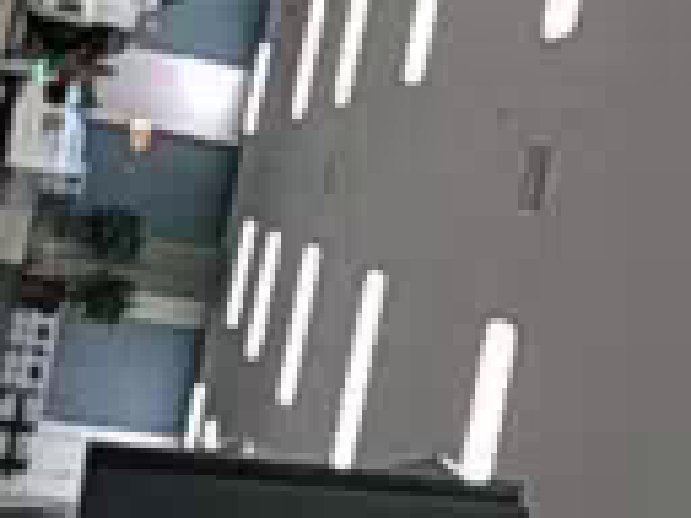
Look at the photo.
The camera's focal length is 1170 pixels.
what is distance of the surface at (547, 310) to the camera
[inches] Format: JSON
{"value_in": 157.0}
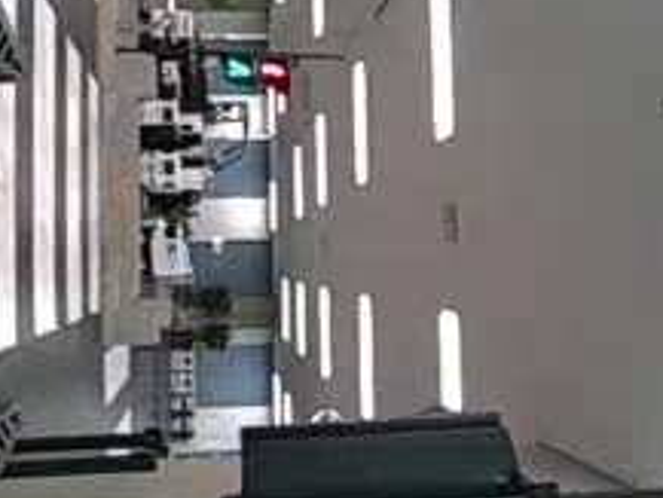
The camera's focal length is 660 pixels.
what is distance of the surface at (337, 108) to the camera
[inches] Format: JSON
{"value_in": 271.1}
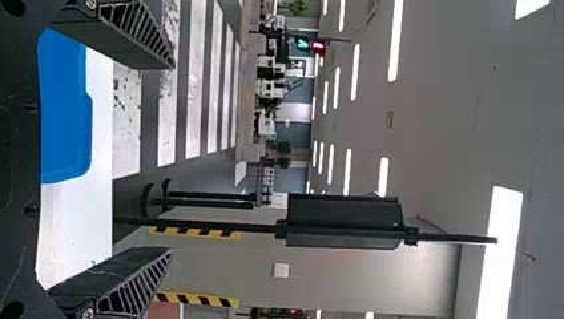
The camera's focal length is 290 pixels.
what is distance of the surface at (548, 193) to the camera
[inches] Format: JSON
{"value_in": 63.1}
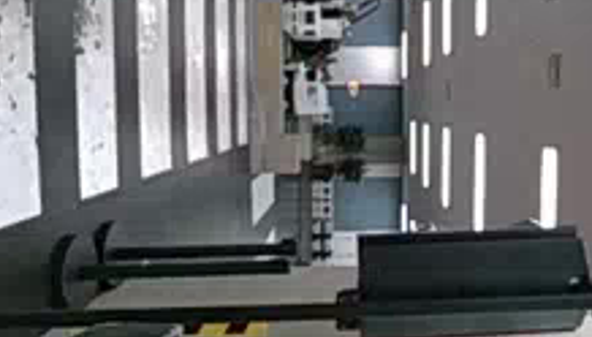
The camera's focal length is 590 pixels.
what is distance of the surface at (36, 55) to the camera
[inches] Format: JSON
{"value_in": 83.9}
